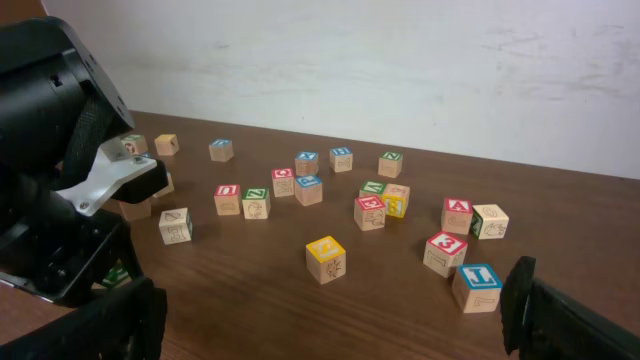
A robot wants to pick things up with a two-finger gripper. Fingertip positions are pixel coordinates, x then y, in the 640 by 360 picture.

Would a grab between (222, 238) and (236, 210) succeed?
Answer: No

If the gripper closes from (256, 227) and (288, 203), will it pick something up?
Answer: No

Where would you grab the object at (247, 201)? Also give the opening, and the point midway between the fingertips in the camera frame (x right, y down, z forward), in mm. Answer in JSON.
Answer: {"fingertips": [[242, 219], [275, 202]], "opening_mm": 55, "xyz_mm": [-76, 42, 433]}

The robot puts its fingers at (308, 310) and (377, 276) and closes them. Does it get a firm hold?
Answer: No

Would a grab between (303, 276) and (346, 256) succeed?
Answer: Yes

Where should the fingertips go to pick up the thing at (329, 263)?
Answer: [[295, 281], [357, 256]]

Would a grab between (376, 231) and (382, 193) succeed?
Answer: Yes

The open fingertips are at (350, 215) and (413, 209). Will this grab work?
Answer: Yes

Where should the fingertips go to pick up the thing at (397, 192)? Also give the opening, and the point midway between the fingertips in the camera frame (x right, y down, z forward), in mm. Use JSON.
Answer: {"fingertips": [[350, 208], [414, 215]], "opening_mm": 83, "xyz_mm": [84, 43, 423]}

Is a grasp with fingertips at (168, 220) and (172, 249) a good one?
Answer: Yes

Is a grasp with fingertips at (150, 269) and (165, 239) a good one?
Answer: No

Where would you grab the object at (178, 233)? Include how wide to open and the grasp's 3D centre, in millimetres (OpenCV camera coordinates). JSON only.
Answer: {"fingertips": [[155, 235], [201, 228]], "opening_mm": 53, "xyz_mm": [-169, 65, 396]}

